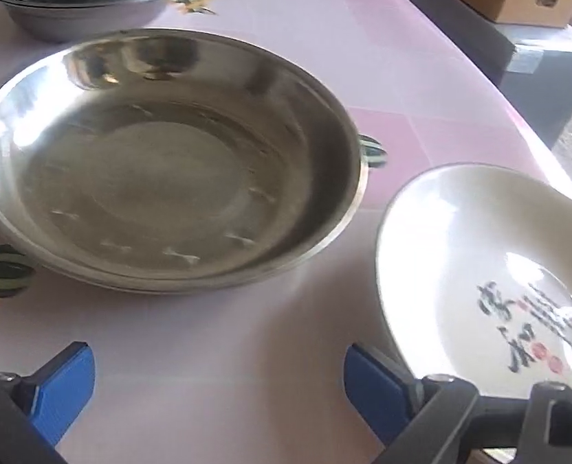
### Checking: how far is pixel column 101, row 37 from my camera right now?
27.9 centimetres.

### What distance is pixel column 305, row 167 from the camera at?
27.3 centimetres.

### distance pixel column 124, row 75 and pixel column 309, row 150
12.1 centimetres.

### I want to know how far pixel column 124, row 75 is from the camera.
28.8 centimetres.

### How far back from the lens is pixel column 119, row 334?
19.8 centimetres.

### I want to know how far pixel column 361, row 256 is from the camera.
25.4 centimetres.

### At what distance from the camera does pixel column 141, row 290 appear?
18.1 centimetres.

